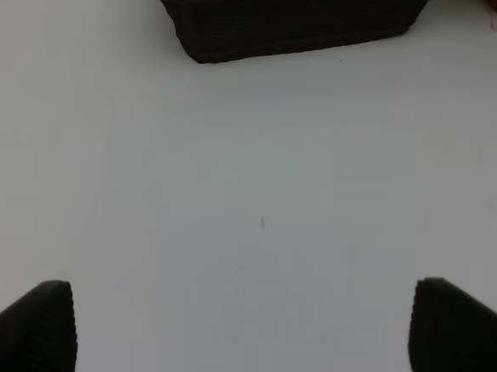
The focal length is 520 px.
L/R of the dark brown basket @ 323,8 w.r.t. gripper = right
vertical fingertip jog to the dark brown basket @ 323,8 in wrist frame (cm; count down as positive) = -2.5
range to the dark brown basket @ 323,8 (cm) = 48.7
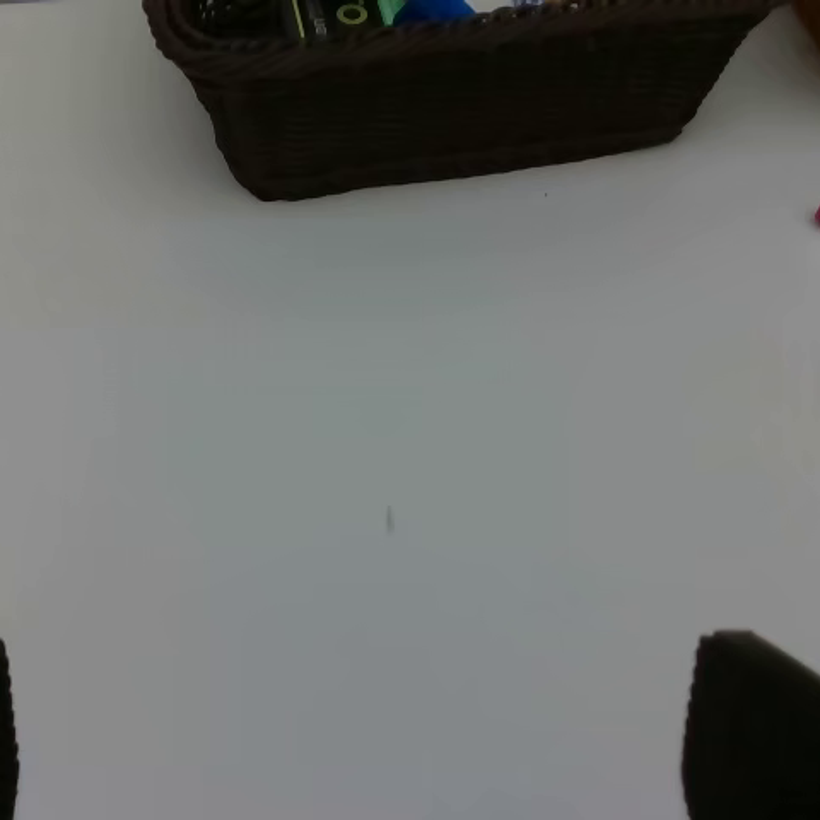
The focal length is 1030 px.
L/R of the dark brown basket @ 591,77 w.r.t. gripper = right
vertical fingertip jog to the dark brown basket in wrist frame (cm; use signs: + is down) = -3.0
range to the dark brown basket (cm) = 49.0
